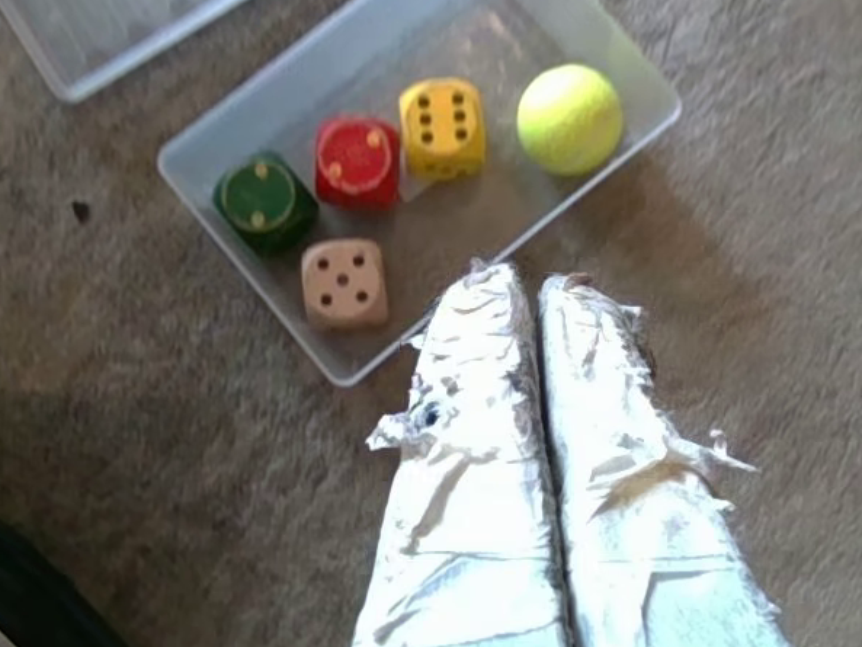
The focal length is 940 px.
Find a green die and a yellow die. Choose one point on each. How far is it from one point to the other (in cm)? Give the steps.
Green die: pixel (262, 202), depth ≈ 57.5 cm
Yellow die: pixel (442, 127), depth ≈ 57.9 cm
Gap in the image plane ≈ 12.1 cm
Depth gap = 57.9 − 57.5 = 0.4 cm
Total distance = √(gap in the image plane² + depth gap²) = √(12.1² + 0.4²) = 12.1 cm
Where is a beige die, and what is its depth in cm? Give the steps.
Pixel: (343, 282)
Opposite edges: (339, 239), (349, 328)
Span in pixels = √((349 − 339)² + (328 − 239)²) = 90 px
True span ≈ 5.6 cm
Depth = focal length × true span ÷ span in pixels = 940 × 5.6 ÷ 90 = 58.5 cm
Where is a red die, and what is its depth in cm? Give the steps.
Pixel: (355, 162)
Opposite edges: (356, 210), (360, 117)
Span in pixels = √((360 − 356)² + (210 − 117)²) = 93 px
True span ≈ 5.7 cm
Depth = focal length × true span ÷ span in pixels = 940 × 5.7 ÷ 93 = 57.6 cm
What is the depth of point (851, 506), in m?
0.616
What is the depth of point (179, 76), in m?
0.636
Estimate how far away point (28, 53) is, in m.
0.638
